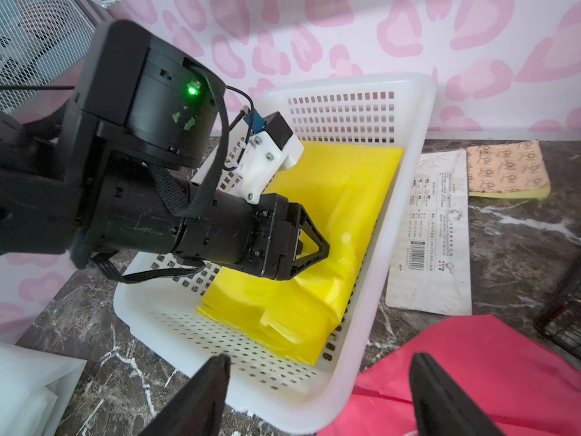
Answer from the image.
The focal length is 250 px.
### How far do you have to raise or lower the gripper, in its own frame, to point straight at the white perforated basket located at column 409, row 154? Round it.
up 0.04 m

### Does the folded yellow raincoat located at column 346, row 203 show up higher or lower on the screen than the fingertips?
higher

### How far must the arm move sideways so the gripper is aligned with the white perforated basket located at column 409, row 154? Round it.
right 0.09 m

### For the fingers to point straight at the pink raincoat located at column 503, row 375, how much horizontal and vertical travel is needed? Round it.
right 0.15 m, down 0.10 m

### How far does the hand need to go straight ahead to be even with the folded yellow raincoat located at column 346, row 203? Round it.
0.22 m

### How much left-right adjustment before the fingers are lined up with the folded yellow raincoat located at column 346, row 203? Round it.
right 0.04 m

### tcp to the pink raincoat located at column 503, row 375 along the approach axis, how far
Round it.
0.07 m

